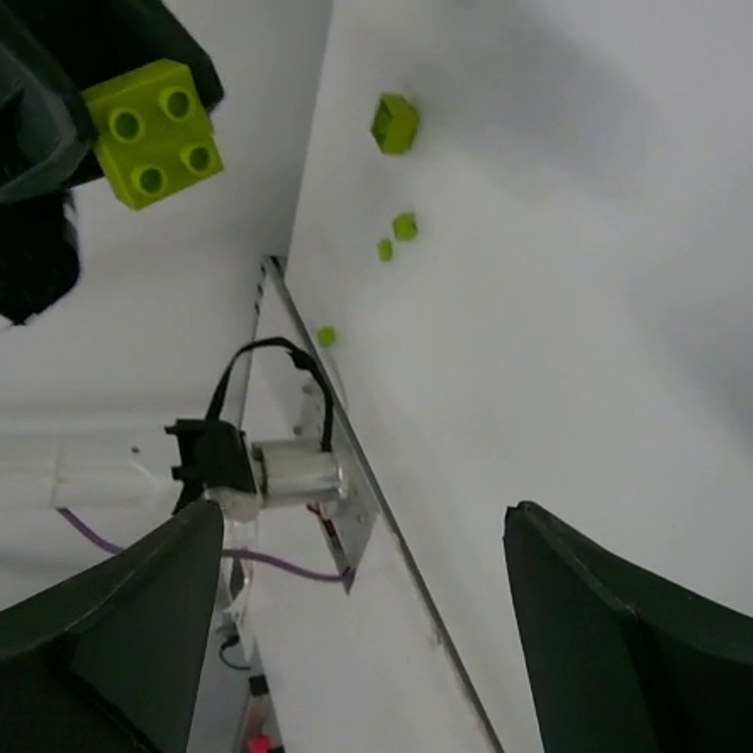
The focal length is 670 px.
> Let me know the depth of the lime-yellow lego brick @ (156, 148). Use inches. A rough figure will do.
about 8 in
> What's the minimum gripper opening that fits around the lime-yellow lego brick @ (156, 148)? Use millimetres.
about 34 mm
